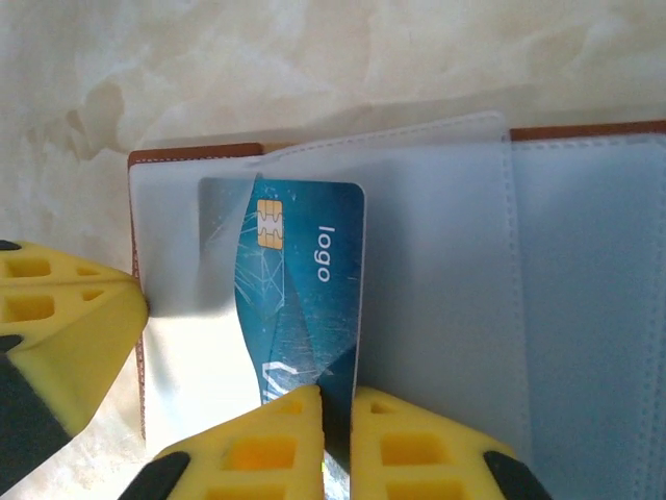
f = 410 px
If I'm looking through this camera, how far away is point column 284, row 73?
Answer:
10.6 cm from the camera.
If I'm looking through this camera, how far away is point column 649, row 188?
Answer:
6.8 cm from the camera.
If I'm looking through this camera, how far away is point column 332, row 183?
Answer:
8.2 cm from the camera.
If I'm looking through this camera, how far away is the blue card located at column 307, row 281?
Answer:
8.8 cm from the camera.
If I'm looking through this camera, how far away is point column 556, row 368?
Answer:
7.9 cm from the camera.
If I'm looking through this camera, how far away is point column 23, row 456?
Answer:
10.1 cm from the camera.
